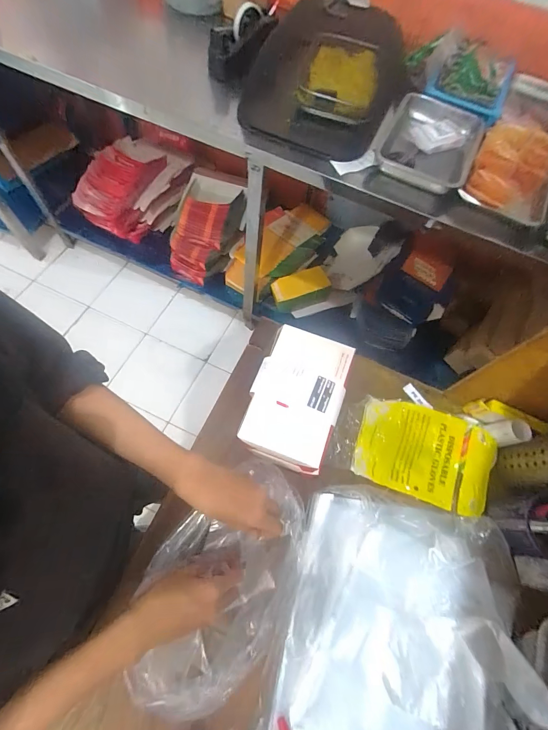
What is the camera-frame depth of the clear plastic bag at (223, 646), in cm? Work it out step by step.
Edges: (301, 501), (130, 696)
Actual size across the line of sight ~ 32.8 cm
Apparent size = sqrt((301 - 130)**2 + (696 - 501)**2) = 259 px
Focal length ~ 330 px
Depth = focal length * actual size / apparent size = 330 * 32.8 / 259 = 41.8 cm
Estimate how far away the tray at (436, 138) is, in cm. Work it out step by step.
Edges: (379, 129), (471, 167)
Actual size across the line of sight ~ 24.9 cm
Apparent size = sqrt((471 - 379)**2 + (167 - 129)**2) = 100 px
Depth = focal length * actual size / apparent size = 330 * 24.9 / 100 = 82.2 cm
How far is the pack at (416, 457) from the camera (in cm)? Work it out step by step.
Edges: (357, 434), (490, 476)
Actual size across the line of sight ~ 22.4 cm
Apparent size = sqrt((490 - 357)**2 + (476 - 434)**2) = 139 px
Depth = focal length * actual size / apparent size = 330 * 22.4 / 139 = 53.2 cm
